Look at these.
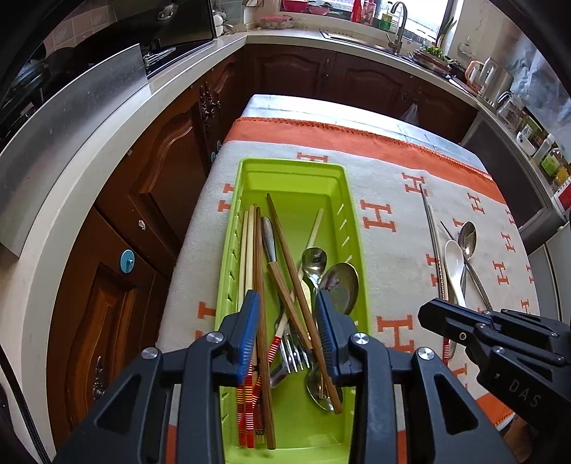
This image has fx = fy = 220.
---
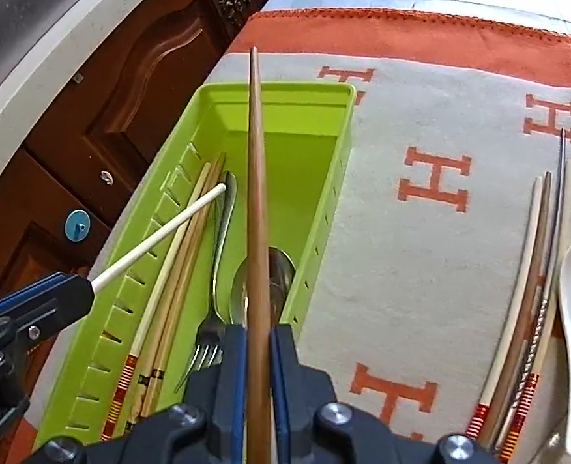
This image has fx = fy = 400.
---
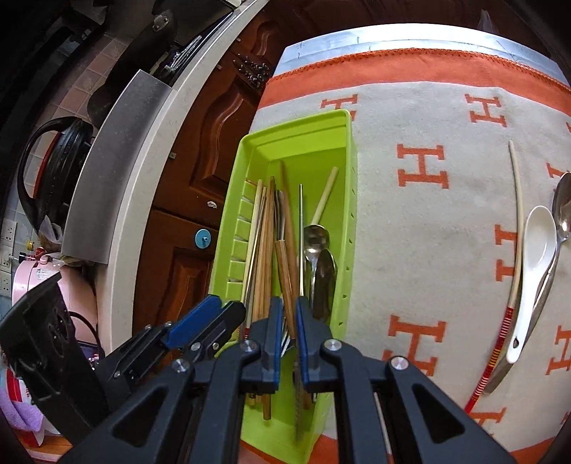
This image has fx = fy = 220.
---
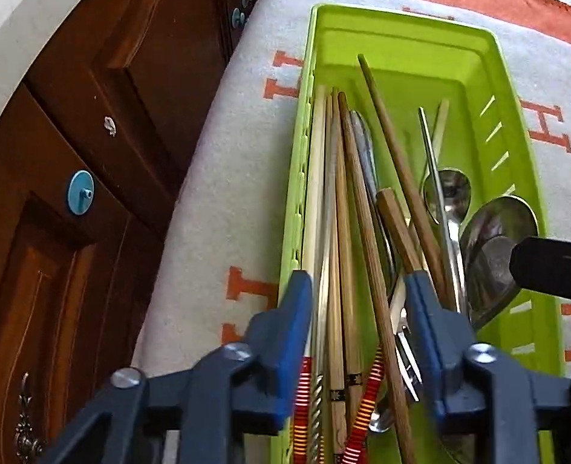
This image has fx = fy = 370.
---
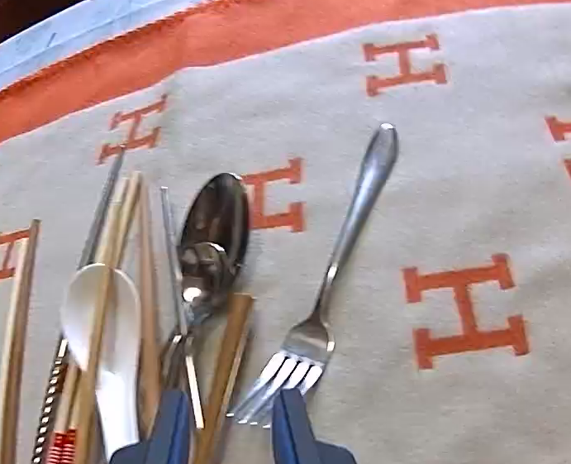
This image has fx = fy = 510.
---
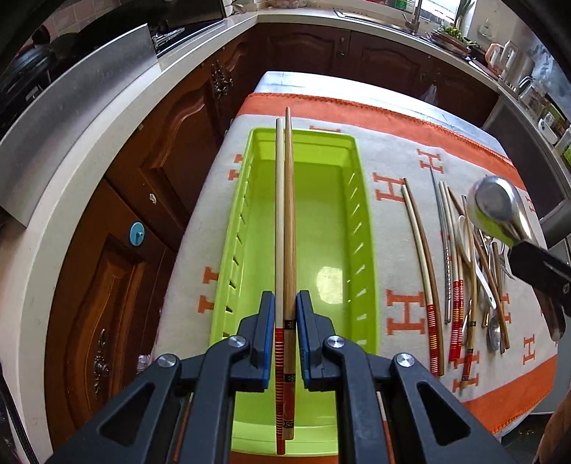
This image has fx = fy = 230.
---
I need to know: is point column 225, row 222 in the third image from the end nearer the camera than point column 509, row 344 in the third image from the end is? No.
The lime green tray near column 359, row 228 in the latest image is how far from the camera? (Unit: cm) 19.6 cm.
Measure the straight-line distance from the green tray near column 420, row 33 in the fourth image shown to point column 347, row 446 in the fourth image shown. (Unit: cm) 22.7 cm.
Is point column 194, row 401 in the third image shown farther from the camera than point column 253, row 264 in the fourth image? No.
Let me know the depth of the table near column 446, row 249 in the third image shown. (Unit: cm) 13.4 cm.
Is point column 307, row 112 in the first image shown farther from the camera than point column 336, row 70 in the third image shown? Yes.
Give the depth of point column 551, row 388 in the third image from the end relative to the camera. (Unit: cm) 6.4 cm.
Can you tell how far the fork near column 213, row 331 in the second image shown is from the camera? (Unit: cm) 22.6 cm.
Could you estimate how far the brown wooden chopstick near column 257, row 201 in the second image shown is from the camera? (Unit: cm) 14.8 cm.
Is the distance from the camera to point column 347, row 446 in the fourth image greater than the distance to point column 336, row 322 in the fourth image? No.
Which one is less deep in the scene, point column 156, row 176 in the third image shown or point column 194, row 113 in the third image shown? Point column 156, row 176 in the third image shown.
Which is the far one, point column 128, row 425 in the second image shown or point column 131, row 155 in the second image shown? Point column 131, row 155 in the second image shown.
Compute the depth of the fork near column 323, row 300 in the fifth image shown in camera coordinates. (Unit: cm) 21.1 cm.
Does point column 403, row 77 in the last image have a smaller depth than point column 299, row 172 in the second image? No.
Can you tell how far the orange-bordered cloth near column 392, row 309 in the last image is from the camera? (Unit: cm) 18.9 cm.
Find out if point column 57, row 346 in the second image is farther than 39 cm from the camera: No.
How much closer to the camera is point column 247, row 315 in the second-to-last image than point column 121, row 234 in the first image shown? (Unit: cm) 4.4 cm.
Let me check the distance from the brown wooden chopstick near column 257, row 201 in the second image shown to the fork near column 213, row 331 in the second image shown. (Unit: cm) 11.0 cm.
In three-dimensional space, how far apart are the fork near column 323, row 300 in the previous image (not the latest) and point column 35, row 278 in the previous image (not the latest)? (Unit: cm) 17.7 cm.
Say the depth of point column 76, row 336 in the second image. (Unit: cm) 19.7 cm.
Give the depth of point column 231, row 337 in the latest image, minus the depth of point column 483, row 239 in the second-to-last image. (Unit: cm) -12.6 cm.
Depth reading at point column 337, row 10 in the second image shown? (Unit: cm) 36.3 cm.
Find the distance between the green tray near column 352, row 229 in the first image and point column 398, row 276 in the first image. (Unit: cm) 8.5 cm.
